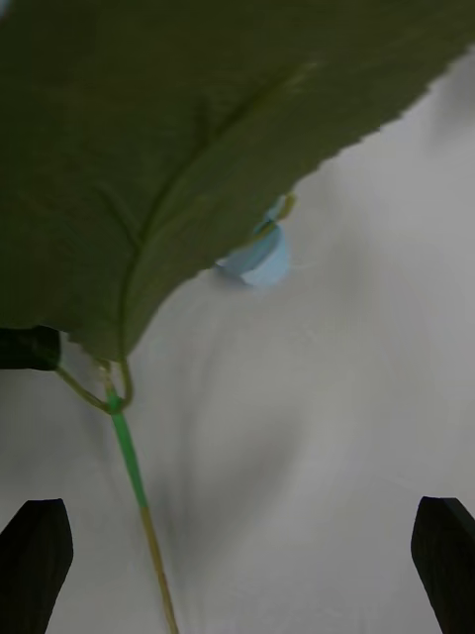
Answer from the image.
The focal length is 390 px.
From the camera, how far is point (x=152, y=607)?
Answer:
about 15.9 centimeters
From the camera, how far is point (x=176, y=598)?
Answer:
about 16.0 centimeters
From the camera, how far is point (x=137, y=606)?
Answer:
about 15.8 centimeters
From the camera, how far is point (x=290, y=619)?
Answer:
about 16.4 centimeters
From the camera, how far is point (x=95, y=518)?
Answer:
about 15.2 centimeters
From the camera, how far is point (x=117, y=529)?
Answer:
about 15.5 centimeters
